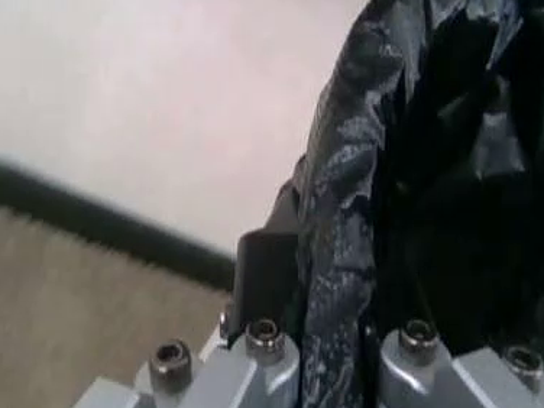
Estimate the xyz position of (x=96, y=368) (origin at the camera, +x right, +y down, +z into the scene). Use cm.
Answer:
(-18.7, 13.0, 48.4)

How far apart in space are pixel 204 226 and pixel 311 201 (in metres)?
0.44

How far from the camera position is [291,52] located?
1.283 ft

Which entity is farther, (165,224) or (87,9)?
(165,224)

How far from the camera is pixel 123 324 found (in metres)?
0.52

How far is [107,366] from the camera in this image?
1.614 ft

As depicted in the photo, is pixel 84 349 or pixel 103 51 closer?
pixel 103 51

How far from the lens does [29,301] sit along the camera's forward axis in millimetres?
470

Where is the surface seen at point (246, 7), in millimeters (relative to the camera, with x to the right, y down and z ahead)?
(-20, -114, 362)

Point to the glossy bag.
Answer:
(507, 133)

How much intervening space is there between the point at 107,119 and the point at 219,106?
0.338ft

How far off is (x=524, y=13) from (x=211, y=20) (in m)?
0.26

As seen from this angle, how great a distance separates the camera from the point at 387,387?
87mm

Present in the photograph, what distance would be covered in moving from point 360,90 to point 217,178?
1.244 ft

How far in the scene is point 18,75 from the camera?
0.39m

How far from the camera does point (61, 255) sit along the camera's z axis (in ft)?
1.67

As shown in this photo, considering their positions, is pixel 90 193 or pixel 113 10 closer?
pixel 113 10

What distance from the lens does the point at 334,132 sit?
4.43 inches
